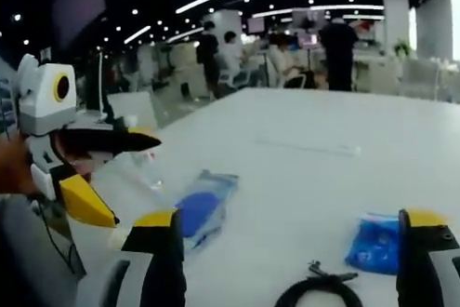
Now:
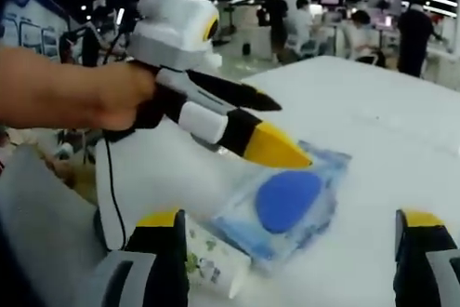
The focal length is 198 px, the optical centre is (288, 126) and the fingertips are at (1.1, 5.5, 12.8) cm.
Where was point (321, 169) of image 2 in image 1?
[216, 189]
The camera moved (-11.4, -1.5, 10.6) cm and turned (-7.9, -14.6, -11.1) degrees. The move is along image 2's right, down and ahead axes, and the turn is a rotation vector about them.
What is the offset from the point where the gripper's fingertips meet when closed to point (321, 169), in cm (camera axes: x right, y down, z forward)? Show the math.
In image 1: (216, 189)
Lens distortion: too large to triangulate
Depth by eye ≈ 29.7 cm
Right of the camera ≈ 5.0 cm
Down from the camera ≈ 6.7 cm
From the fingertips = (right, down, depth) - fingertips = (5.0, 6.7, 29.7) - (1.1, 5.5, 12.8) = (3.9, 1.2, 16.9) cm
Between the fingers? no
